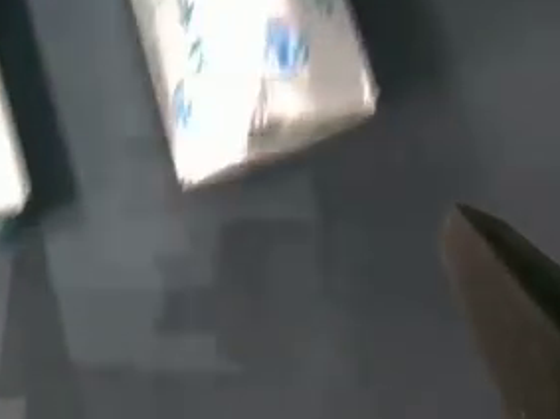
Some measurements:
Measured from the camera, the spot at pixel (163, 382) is 19 cm away.
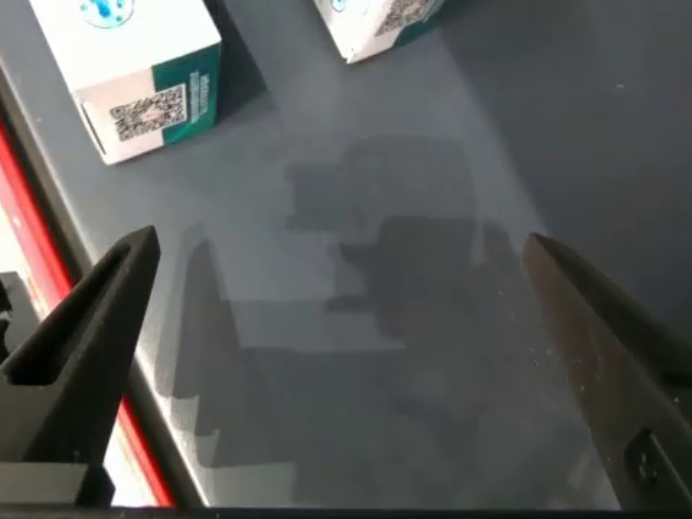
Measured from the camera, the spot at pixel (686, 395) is 8 cm away.
